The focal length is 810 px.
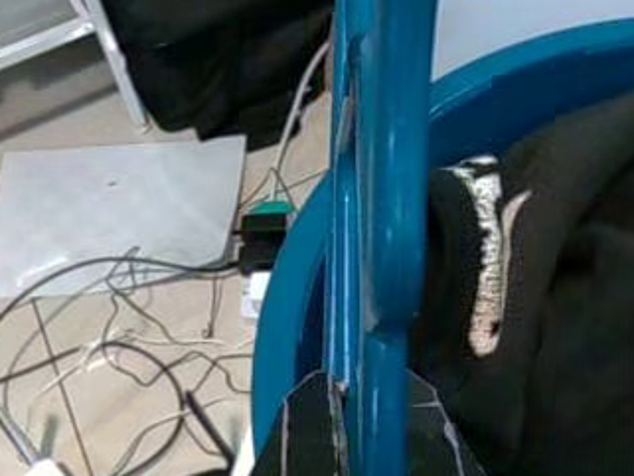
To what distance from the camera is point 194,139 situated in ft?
3.81

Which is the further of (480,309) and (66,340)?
(66,340)

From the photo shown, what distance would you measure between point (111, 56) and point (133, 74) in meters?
0.04

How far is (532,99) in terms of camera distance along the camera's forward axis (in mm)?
302

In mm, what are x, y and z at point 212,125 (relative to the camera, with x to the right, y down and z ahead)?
(-148, -156, 1149)

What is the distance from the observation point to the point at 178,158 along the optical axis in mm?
1144

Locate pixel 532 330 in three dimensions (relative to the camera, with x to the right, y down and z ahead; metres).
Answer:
(0.067, 0.029, 0.250)

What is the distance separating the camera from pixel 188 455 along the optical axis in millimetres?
897

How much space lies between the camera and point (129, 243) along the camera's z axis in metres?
1.07

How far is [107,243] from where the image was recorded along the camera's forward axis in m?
1.07

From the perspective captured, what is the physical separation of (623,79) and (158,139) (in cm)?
93.5

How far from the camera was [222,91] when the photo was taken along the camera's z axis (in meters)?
1.12

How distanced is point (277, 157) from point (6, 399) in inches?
18.92

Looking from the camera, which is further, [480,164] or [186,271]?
[186,271]

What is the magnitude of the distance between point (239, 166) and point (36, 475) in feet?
1.59

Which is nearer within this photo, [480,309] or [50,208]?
[480,309]

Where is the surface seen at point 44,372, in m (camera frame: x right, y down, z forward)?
(-0.334, 0.166, 0.973)

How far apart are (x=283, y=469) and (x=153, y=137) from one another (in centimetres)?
113.3

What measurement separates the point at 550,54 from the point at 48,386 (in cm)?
82.0

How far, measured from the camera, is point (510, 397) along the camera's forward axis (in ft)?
0.81

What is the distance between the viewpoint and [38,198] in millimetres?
1132
